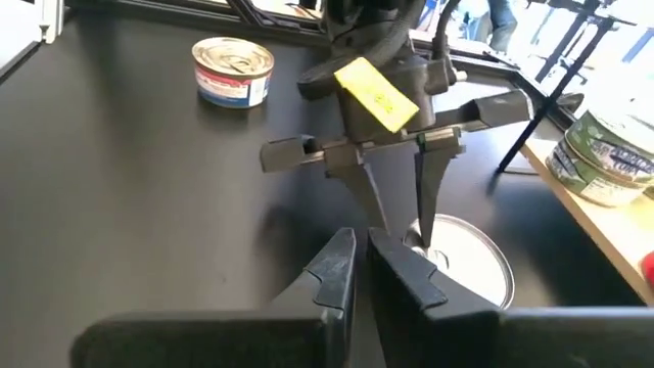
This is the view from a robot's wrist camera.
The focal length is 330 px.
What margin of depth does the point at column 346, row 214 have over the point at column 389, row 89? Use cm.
12.3
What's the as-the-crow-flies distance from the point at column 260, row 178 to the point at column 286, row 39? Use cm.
32.7
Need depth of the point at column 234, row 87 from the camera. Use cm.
34.9
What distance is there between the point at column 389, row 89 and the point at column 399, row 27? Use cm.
5.3
